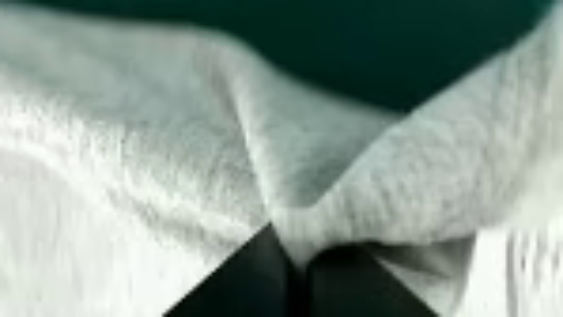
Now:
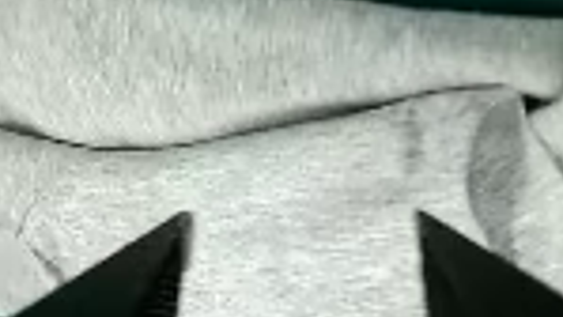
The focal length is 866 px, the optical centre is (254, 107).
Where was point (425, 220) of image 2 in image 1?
on the gripper
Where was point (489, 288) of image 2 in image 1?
on the gripper
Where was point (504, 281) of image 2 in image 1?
on the gripper
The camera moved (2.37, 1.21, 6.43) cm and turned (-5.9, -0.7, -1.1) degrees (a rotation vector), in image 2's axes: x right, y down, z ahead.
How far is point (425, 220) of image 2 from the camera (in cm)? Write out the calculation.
Match in image 1: it moves with the camera, so can't triangulate
Depth by eye ≈ 16.2 cm
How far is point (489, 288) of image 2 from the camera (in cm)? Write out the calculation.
Match in image 1: it moves with the camera, so can't triangulate
Depth by eye ≈ 12.8 cm
